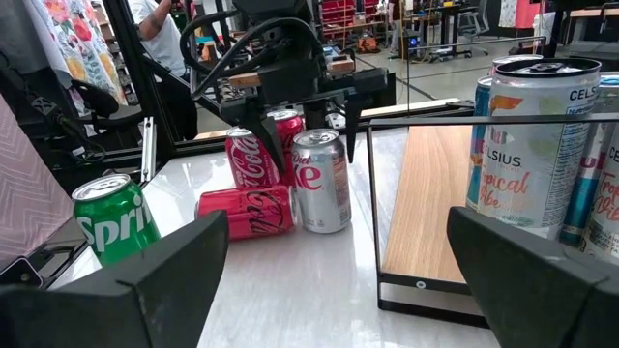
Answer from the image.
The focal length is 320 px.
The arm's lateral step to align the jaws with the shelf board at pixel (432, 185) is 14.4 centimetres right.
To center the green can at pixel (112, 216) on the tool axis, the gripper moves 20.5 centimetres left and 9.2 centimetres down.
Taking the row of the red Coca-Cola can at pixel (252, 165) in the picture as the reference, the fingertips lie below it.
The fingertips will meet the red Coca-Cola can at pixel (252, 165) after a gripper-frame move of 8.5 centimetres left, 8.3 centimetres down and 31.1 centimetres forward.
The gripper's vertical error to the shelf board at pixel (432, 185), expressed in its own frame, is 9.3 centimetres down.
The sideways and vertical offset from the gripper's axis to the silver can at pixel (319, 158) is 0.3 centimetres right and 5.2 centimetres down.
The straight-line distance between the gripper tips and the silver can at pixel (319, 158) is 25.2 centimetres.
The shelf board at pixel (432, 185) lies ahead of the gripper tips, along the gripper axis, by 26.6 centimetres.
